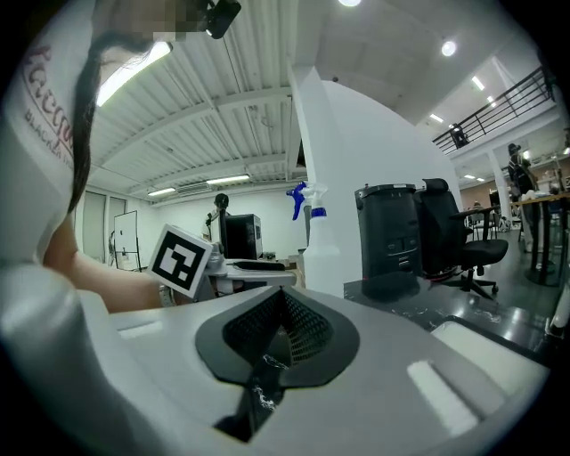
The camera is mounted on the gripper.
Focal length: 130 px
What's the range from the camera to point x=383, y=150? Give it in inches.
59.3 in
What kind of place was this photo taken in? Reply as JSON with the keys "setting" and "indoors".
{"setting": "large open workspace", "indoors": true}
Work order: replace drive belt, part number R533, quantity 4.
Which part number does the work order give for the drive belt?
R533
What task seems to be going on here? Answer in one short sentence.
Someone seems to be using a hand-held gripper near a spray bottle, but the exact task isn't clear.
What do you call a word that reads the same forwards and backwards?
A palindrome
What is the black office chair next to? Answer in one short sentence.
The black office chair is next to a large black bin.
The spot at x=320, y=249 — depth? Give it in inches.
9.3 in
